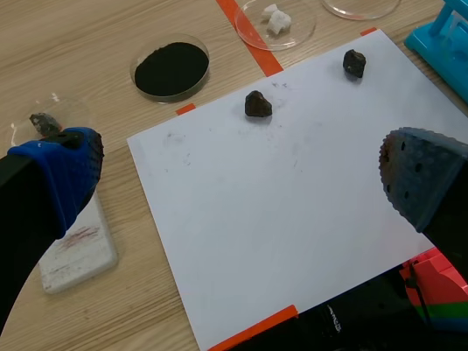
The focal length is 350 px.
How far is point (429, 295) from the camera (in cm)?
23.9
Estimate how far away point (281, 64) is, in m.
0.37
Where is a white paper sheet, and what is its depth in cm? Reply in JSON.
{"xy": [275, 217], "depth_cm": 29.6}
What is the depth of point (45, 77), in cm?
41.1
